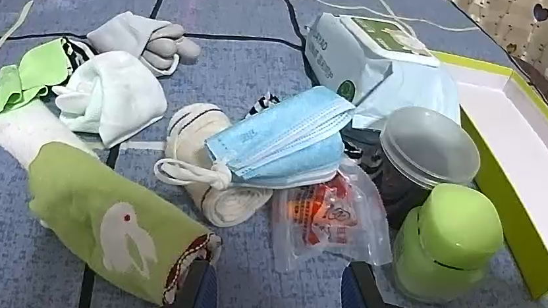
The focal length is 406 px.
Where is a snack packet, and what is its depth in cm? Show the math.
Position in the image: (323, 221)
Endpoints: (271, 227), (384, 208)
Apparent size = √((384 − 271)² + (227 − 208)²) = 115 px
Real size ≈ 7.1 cm
Depth = focal length × real size / apparent size = 406 × 7.1 / 115 = 25.1 cm
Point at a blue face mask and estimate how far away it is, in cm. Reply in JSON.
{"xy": [284, 139], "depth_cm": 20.8}
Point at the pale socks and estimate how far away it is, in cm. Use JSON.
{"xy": [111, 93], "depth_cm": 25.3}
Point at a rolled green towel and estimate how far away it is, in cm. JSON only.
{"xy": [108, 221], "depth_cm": 18.3}
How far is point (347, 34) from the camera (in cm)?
33.2
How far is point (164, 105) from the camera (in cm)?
29.1
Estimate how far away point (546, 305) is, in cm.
23.8
